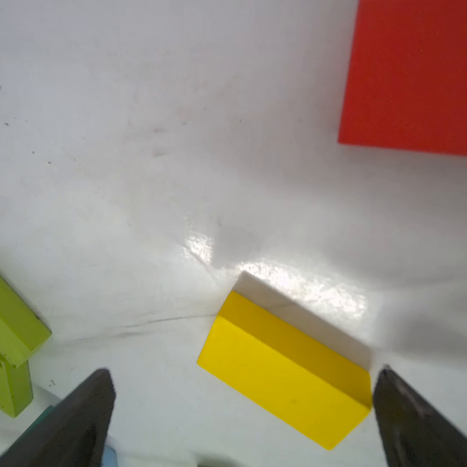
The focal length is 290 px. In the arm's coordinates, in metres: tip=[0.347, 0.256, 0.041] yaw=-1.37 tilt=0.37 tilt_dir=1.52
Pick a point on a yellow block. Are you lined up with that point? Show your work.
Yellow block: pixel (285, 368)
Spot straight below the gripper: (252, 351)
Error right in the image ≈ 0.013 m
Error up in the image ≈ -0.004 m
Image right, in the arm's axes = (cos(yaw), sin(yaw)) = (cos(-1.37), sin(-1.37)) = (0.199, -0.980)
Image up, in the arm's axes = (-sin(yaw), cos(yaw)) = (0.980, 0.199)
Move = error right × image right + error up × image up = 0.013 × (0.199, -0.980) + (-0.004) × (0.980, 0.199) = (-0.001, -0.014) m
Target = tip + move = (0.347, 0.256) + (-0.001, -0.014) = (0.346, 0.242) m
Distance to move = √((-0.001)² + (-0.014)²) = 0.014 m
Lined up (within 0.02 m)? 0.014 < 0.02, so yes
